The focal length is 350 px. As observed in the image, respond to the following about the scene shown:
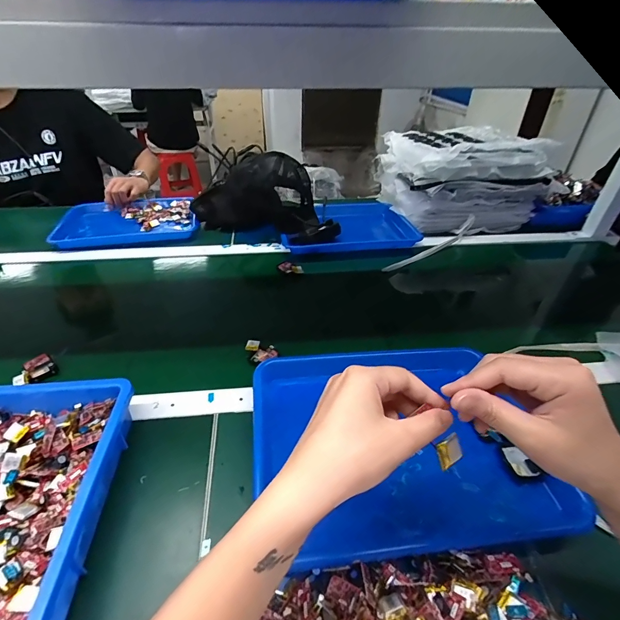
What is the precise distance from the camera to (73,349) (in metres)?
1.194

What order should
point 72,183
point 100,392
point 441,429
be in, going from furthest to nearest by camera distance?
1. point 72,183
2. point 100,392
3. point 441,429

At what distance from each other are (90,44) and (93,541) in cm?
136.2

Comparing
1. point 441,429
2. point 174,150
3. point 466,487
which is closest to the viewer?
point 441,429

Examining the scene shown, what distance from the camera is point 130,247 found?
84.5 centimetres

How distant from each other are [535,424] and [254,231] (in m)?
0.700

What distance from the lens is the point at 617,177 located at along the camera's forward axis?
61.2 centimetres

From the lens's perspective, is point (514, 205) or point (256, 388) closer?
point (256, 388)

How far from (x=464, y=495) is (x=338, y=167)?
2122 millimetres

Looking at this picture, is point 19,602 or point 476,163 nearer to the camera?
point 19,602

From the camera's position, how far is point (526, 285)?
83.6 cm

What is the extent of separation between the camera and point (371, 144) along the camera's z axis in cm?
203.2

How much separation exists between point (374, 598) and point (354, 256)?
0.620 meters

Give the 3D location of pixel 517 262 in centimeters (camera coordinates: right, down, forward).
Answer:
(44.4, -10.3, 76.4)

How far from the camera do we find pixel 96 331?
48.52 inches

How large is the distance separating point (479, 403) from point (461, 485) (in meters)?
0.183

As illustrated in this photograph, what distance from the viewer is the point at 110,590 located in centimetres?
32.4

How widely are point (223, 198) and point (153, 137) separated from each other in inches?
68.07

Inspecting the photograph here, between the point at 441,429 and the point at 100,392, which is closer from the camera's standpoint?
the point at 441,429

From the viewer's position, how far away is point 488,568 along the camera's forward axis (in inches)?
12.07

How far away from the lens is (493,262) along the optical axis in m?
0.774

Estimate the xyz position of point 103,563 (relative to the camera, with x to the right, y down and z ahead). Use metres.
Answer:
(-0.195, 0.240, 0.330)

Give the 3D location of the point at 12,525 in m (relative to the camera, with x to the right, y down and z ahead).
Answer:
(-0.272, 0.197, 0.318)
